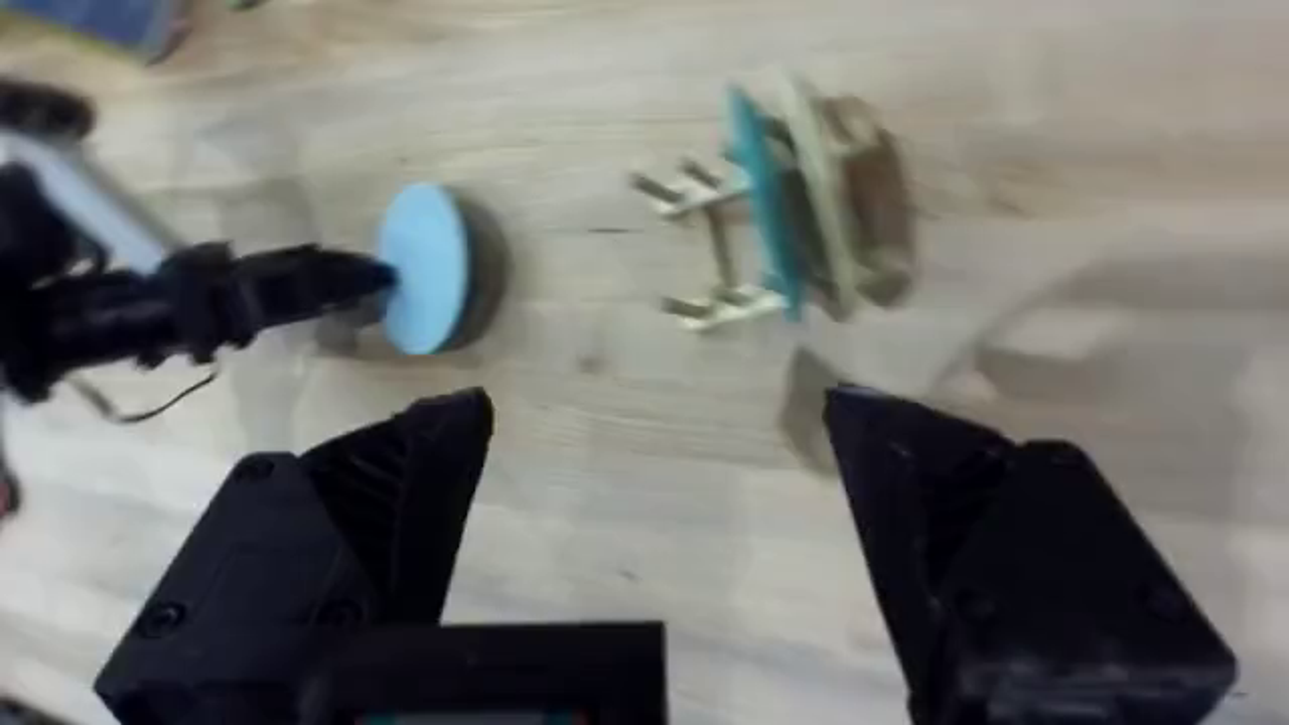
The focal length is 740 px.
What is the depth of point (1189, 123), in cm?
33.5
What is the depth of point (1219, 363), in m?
0.33
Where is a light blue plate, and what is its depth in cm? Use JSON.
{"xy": [423, 230], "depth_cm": 49.9}
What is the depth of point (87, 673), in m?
0.68
